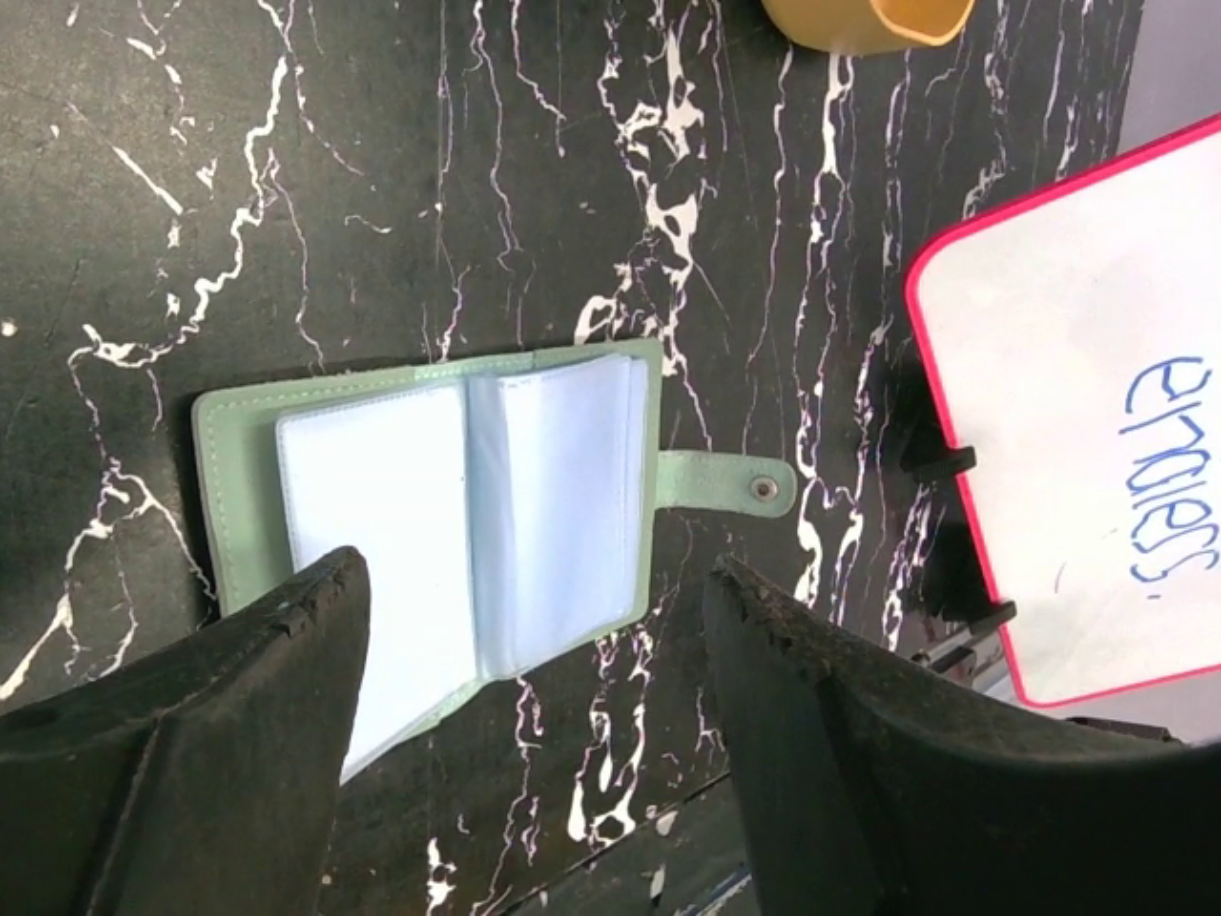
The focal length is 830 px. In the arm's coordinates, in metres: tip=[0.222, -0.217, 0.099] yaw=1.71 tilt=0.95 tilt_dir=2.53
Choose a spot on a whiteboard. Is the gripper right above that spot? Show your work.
Whiteboard: at (1141, 306)
Spot straight below the gripper: (334, 489)
Offset right in the image ≈ 0.355 m
Offset up in the image ≈ 0.036 m
Image right, in the arm's axes = (cos(yaw), sin(yaw)) = (cos(1.71), sin(1.71)) = (-0.139, 0.990)
Image up, in the arm's axes = (-sin(yaw), cos(yaw)) = (-0.990, -0.139)
Move = offset right · image right + offset up · image up = 0.355 · (-0.139, 0.990) + 0.036 · (-0.990, -0.139) = (-0.085, 0.346) m
New position = tip + move = (0.222, -0.217) + (-0.085, 0.346) = (0.137, 0.129) m
Distance to move = √((-0.085)² + 0.346²) = 0.356 m
Lined up (within 0.02 m)? 0.356 ≥ 0.02, so no
